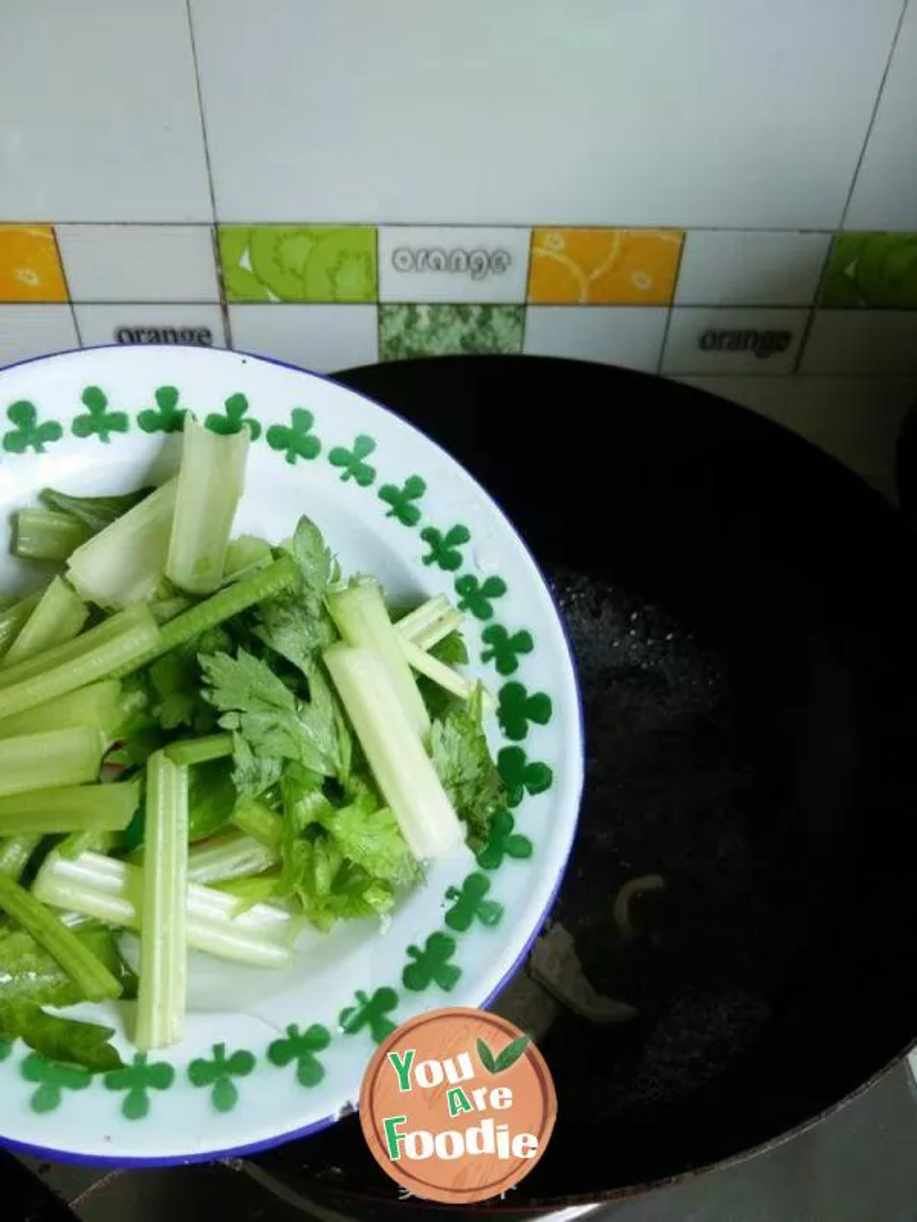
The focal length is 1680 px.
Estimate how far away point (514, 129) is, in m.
0.506
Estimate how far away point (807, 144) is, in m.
0.516
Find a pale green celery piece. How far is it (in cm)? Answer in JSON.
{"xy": [165, 908], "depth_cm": 41.6}
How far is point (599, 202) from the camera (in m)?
0.527
